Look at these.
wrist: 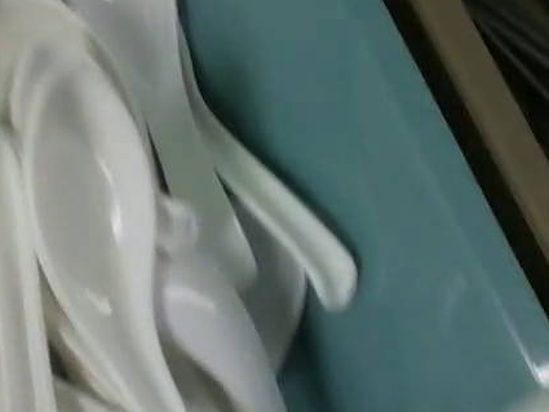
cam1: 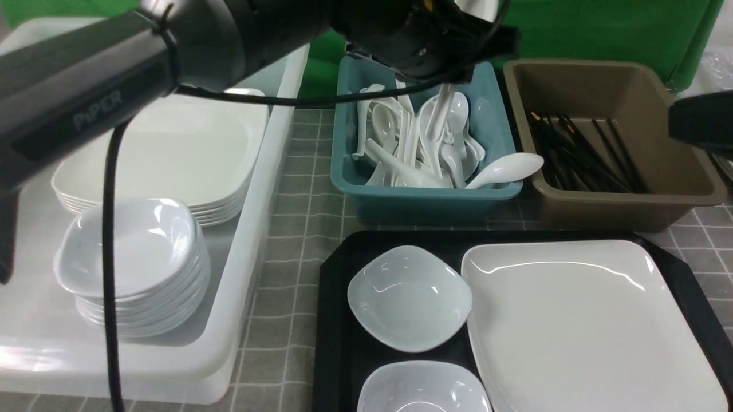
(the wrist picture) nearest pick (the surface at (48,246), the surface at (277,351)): The surface at (48,246).
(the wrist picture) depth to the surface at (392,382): 13.3 inches.
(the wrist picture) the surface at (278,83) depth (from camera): 14.3 inches.
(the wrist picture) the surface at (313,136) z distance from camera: 13.9 inches.
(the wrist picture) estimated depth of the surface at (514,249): 12.8 inches.
